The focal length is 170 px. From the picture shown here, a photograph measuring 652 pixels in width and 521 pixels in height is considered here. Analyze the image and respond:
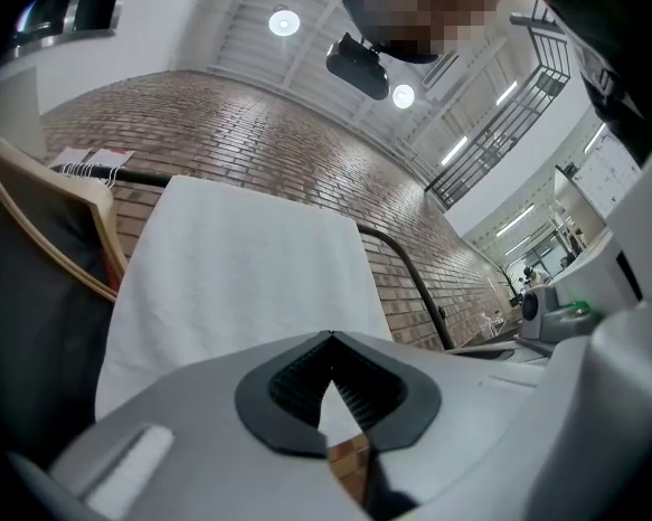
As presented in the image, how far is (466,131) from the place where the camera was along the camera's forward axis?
335.1 centimetres

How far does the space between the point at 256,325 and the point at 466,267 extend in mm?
2493

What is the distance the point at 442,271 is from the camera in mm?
1207

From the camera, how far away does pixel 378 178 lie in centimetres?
169.9

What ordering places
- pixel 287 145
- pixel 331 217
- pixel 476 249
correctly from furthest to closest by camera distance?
pixel 476 249, pixel 287 145, pixel 331 217

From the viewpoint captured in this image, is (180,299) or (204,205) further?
(204,205)

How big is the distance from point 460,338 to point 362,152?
248.1 centimetres

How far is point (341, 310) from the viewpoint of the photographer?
25.5 centimetres

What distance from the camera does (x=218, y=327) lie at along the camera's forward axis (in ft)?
0.532

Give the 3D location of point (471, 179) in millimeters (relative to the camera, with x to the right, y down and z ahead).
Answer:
(3174, -1749, 2740)

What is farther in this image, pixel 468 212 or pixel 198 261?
pixel 468 212

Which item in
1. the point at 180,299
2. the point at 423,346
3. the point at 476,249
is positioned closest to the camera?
the point at 180,299

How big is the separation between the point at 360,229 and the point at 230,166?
0.630 meters

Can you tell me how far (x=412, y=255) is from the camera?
102.3cm

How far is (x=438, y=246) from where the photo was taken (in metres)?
1.518

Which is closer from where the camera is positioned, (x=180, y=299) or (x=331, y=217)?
(x=180, y=299)

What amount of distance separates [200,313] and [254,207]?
0.638ft

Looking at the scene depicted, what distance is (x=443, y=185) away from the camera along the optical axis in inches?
126.14

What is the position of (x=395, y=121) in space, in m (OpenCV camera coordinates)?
(1.764, -3.560, 3.339)

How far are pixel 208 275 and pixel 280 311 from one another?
0.100 m

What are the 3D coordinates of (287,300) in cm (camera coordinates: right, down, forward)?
(-5.1, 5.4, 22.1)

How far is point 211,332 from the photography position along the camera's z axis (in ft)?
0.510

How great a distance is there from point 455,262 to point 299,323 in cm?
202.2
